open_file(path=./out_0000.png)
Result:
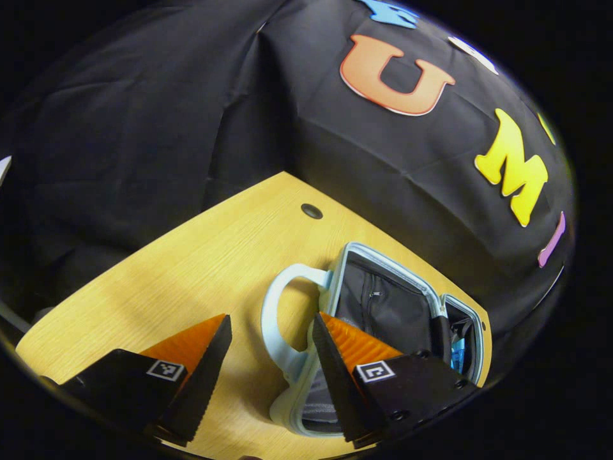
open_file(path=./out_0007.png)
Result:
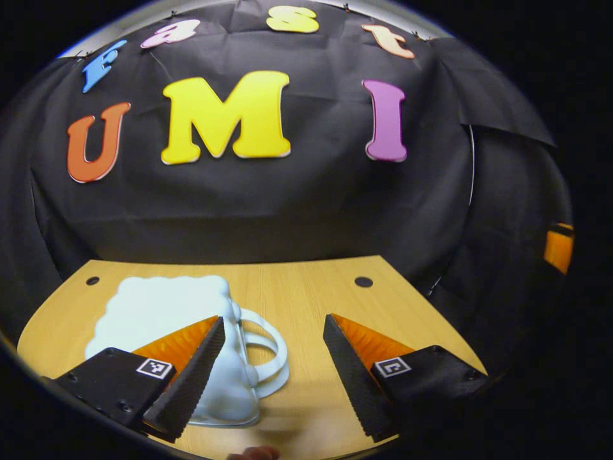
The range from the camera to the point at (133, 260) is 47.3 centimetres.
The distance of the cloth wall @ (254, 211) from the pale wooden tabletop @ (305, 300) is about 27.9 centimetres.
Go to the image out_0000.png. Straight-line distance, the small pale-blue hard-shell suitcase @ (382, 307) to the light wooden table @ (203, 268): 23.0 centimetres.
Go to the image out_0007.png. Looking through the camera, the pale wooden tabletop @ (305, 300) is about 44.6 centimetres away.
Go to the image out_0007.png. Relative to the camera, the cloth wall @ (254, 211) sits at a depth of 50.0 centimetres.
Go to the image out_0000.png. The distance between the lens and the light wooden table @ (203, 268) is 20.0 centimetres.
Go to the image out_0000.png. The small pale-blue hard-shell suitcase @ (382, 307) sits 24.0 centimetres from the camera.
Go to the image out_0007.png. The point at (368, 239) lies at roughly 61.5 centimetres from the camera.
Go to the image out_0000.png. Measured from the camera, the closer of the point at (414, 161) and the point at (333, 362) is the point at (333, 362).
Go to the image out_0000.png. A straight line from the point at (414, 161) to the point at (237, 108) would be 47.9 centimetres long.
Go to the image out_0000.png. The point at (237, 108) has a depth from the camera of 42.9 centimetres.
